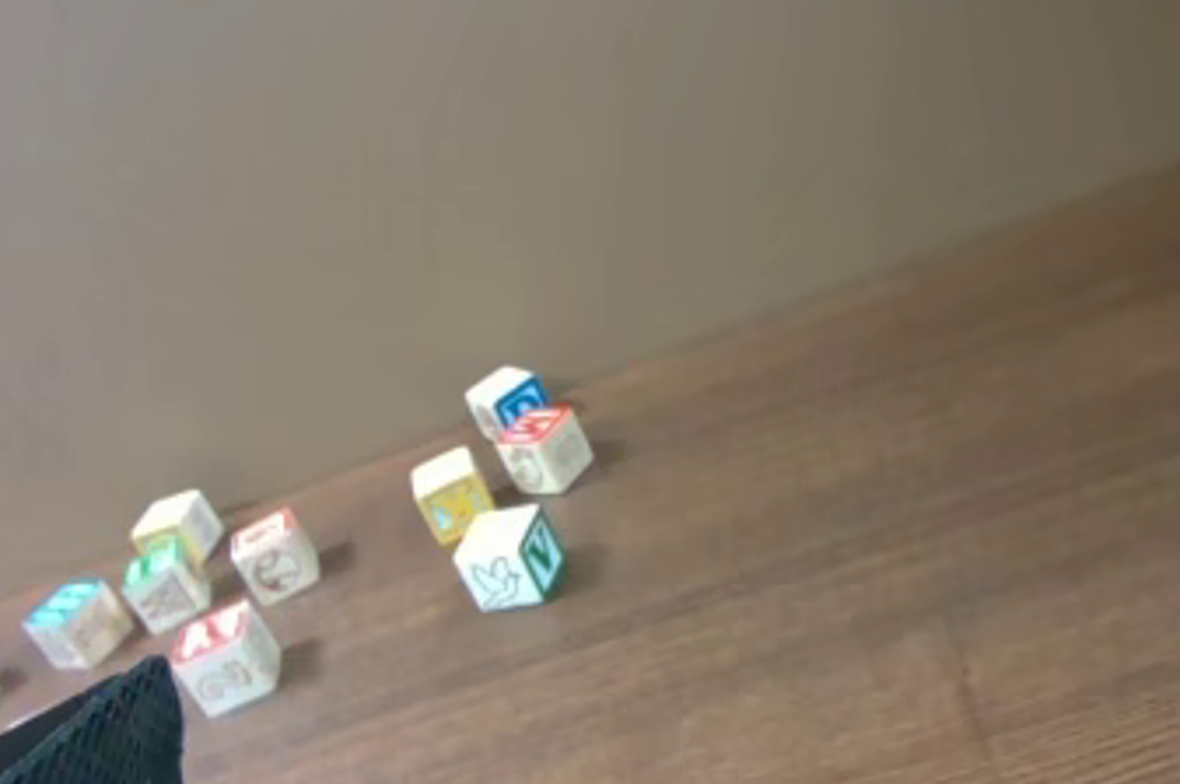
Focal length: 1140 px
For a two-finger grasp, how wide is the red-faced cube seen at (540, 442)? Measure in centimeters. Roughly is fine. Somewhere near 4 cm.
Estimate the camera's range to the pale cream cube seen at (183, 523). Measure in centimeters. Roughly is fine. The depth is 60 cm.
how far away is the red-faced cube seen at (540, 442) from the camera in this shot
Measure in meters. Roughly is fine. Roughly 0.53 m from the viewpoint.
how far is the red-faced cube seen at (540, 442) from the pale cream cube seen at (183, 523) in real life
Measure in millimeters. Straight line: 215 mm.
